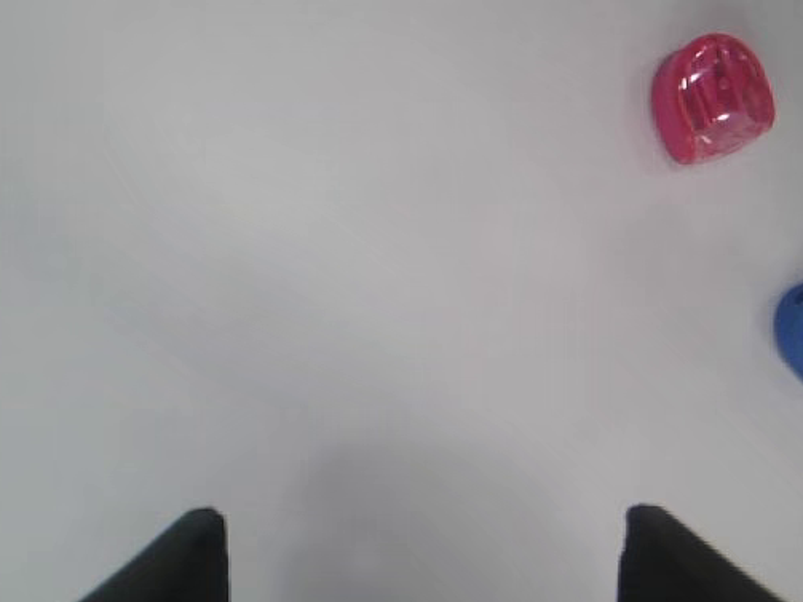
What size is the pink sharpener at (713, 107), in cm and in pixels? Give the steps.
Real span ≈ 4.0 cm
Opposite edges: (687, 44), (732, 150)
Span in the image = √((732 - 687)² + (150 - 44)²) = 115 px
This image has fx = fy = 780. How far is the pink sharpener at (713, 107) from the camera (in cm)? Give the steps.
Distance from the camera = focal length · real span / span in the image = 780 · 4.0 / 115 = 27.1 cm
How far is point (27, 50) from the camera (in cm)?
25.3
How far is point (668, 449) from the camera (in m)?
0.301
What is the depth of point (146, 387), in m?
0.270
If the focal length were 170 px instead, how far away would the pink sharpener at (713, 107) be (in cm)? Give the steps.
Distance from the camera = focal length · real span / span in the image = 170 · 4.0 / 115 = 5.9 cm
